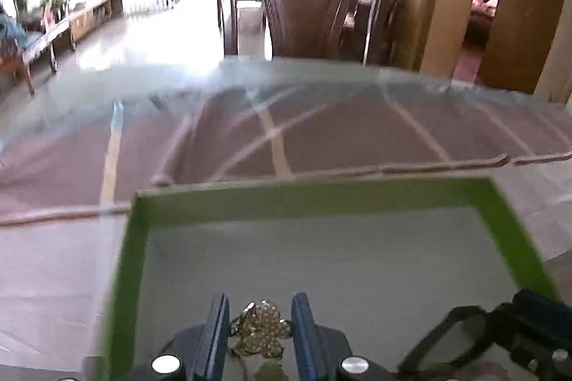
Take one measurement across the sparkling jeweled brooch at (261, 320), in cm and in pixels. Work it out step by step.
Actual size: about 2.2 cm
Opposite edges: (261, 301), (261, 356)
Size in the image = 356 - 301 = 55 px
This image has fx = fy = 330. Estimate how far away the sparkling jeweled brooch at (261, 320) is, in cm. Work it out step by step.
Distance = focal length * actual size / size in the image = 330 * 2.2 / 55 = 13.2 cm
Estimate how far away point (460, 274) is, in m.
0.242
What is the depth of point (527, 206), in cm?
30.5
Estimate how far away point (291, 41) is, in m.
0.760
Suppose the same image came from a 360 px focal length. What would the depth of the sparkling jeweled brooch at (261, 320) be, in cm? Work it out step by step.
Distance = focal length * actual size / size in the image = 360 * 2.2 / 55 = 14.4 cm
